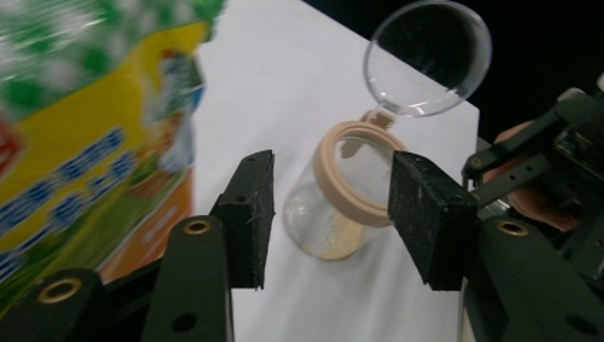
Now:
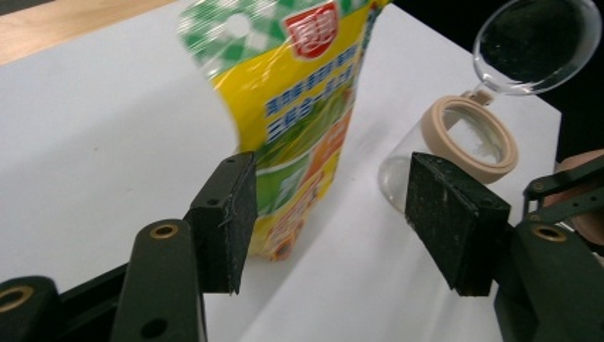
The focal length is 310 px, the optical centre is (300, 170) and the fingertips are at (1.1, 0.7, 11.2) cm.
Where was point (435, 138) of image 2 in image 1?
[324, 180]
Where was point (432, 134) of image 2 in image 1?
[322, 176]
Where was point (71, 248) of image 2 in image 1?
out of view
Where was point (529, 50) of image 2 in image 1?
[425, 66]
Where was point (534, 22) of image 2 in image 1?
[426, 34]
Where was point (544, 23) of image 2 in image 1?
[437, 35]
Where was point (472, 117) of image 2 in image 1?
[374, 142]
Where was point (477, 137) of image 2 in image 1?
[384, 162]
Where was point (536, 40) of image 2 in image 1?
[430, 55]
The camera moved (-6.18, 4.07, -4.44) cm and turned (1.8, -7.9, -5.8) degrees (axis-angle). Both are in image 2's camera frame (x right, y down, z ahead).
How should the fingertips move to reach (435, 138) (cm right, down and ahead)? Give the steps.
Same point in image 1: (324, 180)
Lens distortion: small
With the camera's turn undone = (324, 180) rotated by (-1.8, 7.9, 5.8) degrees = (366, 195)
Shift in x = 366 − 435 = -69 px
Pixels from centre = 366 − 300 = 66 px
Depth = (focal length × move right − pixels from centre × move ahead) / shift = (310 × (-6.18) − 66 × (-4.44)) / (-69) = (-1915.8 − (-293.04)) / (-69) = -1622.76 / (-69) = 23.5 cm
Right of the camera = (x − centre x) × depth / focal length = (435 − 300) × 23.5 / 310 = 10.2 cm
Down from the camera = (y − centre y) × depth / focal length = (138 − 170) × 23.5 / 310 = -2.4 cm
From the fingertips = (right, down, depth) − fingertips = (10.2, -2.4, 23.5) − (1.1, 0.7, 11.2) = (9.1, -3.1, 12.3) cm
Between the fingers? no
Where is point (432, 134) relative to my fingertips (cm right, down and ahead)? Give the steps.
Same point in image 1: (322, 176)
Lens distortion: small
With the camera's turn undone = (322, 176) rotated by (-1.8, 7.9, 5.8) degrees = (364, 190)
Shift in x = 364 − 432 = -68 px
Pixels from centre = 364 − 300 = 64 px
Depth = (focal length × move right − pixels from centre × move ahead) / shift = (310 × (-6.18) − 64 × (-4.44)) / (-68) = (-1915.8 − (-284.16)) / (-68) = -1631.64 / (-68) = 24.0 cm
Right of the camera = (x − centre x) × depth / focal length = (432 − 300) × 24.0 / 310 = 10.2 cm
Down from the camera = (y − centre y) × depth / focal length = (134 − 170) × 24.0 / 310 = -2.8 cm
From the fingertips = (right, down, depth) − fingertips = (10.2, -2.8, 24.0) − (1.1, 0.7, 11.2) = (9.1, -3.5, 12.8) cm
Between the fingers? no
